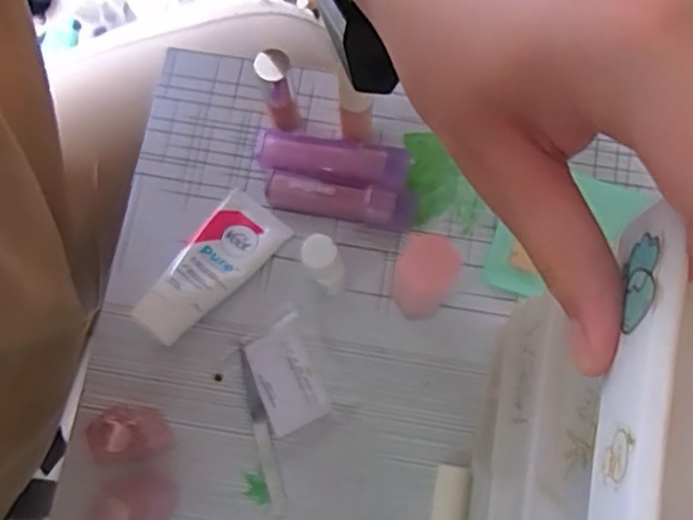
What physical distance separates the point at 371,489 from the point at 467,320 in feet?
0.360

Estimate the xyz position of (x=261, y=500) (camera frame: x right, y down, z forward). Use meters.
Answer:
(-0.046, 0.132, 0.359)

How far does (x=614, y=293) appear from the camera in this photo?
174mm

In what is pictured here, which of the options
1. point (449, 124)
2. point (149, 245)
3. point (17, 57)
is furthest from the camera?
point (149, 245)

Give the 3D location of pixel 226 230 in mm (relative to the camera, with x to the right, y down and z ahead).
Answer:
(-71, -17, 395)

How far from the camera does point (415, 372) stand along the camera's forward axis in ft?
1.234

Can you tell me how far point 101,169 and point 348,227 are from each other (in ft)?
0.702

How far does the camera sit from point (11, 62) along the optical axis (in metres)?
0.353

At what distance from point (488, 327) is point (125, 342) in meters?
0.210

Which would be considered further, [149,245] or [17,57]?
[149,245]

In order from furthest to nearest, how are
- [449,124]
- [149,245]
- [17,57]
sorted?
1. [149,245]
2. [17,57]
3. [449,124]

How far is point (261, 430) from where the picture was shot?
0.370 meters

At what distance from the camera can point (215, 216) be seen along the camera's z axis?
398mm

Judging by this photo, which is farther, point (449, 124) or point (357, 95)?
point (357, 95)

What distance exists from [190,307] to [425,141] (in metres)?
0.173

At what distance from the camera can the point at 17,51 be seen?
35.2cm

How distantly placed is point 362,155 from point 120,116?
211 mm

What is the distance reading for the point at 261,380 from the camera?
0.376 metres

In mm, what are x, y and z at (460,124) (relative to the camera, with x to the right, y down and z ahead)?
(31, -37, 181)

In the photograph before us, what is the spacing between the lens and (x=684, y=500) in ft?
0.574

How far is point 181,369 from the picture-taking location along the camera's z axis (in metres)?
0.379

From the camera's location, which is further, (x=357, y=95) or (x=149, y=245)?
(x=149, y=245)

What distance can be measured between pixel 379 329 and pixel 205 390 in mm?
104
